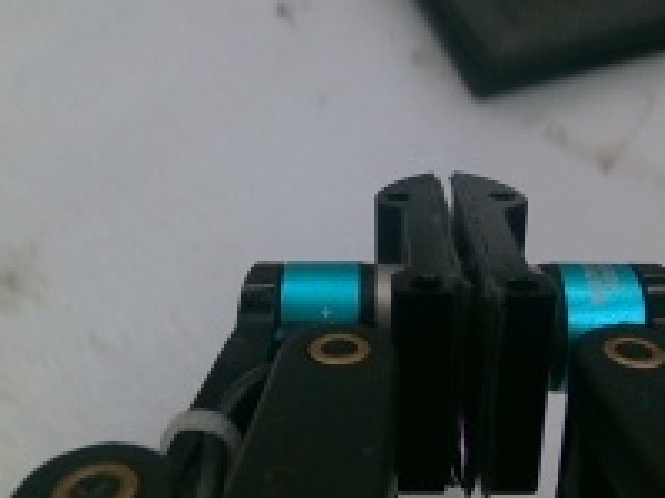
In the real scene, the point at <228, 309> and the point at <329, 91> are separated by 81 millimetres, point to point.
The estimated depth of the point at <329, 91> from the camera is 229 millimetres.
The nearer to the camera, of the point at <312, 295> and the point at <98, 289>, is the point at <312, 295>.
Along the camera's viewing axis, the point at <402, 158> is 215 millimetres out.
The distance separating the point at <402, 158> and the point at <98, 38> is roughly 107 millimetres.
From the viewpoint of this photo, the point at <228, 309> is 186 millimetres away.
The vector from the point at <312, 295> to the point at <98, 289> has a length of 112 millimetres.
